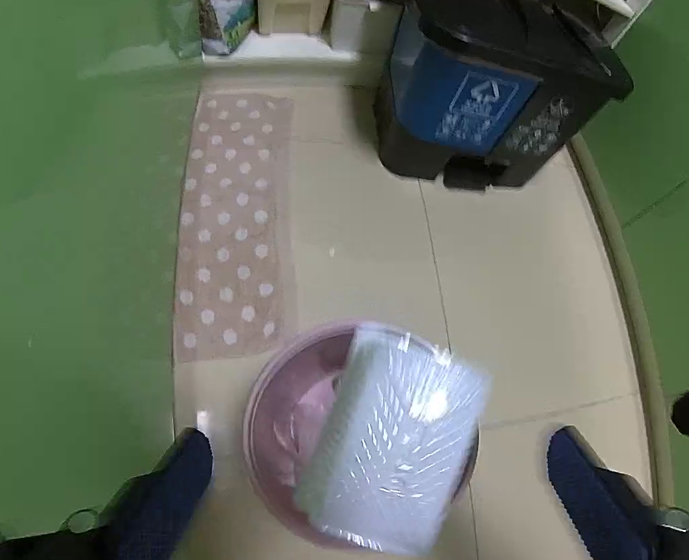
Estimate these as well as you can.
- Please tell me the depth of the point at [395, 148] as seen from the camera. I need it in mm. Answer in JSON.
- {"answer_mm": 759}
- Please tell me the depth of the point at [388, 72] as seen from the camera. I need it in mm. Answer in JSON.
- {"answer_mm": 744}
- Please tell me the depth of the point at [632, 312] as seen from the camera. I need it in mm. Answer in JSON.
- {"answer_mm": 747}
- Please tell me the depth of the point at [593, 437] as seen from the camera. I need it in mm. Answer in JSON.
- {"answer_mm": 651}
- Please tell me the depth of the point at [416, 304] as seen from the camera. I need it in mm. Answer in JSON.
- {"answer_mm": 708}
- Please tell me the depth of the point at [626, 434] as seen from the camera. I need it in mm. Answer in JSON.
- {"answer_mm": 663}
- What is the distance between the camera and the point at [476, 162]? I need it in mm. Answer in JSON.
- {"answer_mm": 783}
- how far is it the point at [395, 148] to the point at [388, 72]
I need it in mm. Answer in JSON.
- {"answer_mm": 163}
